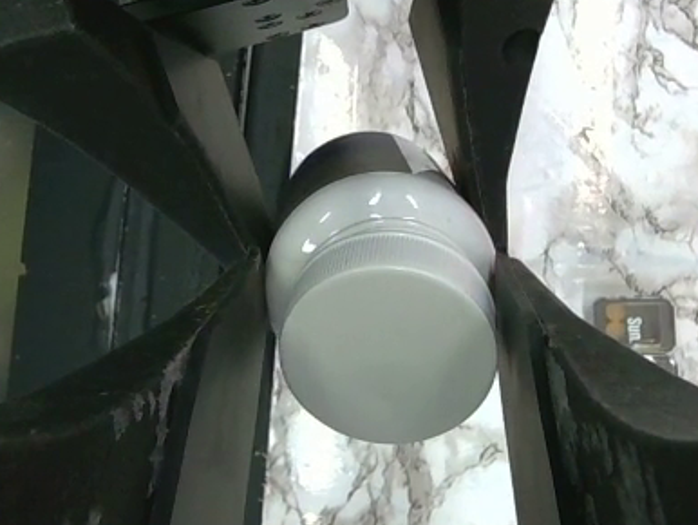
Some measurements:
For the cap, the width is 3.7 cm.
Relative to the camera, the cap sits at a depth of 12.1 cm.
From the viewpoint of this photo, the white bottle @ <380, 261> is 11.9 cm away.
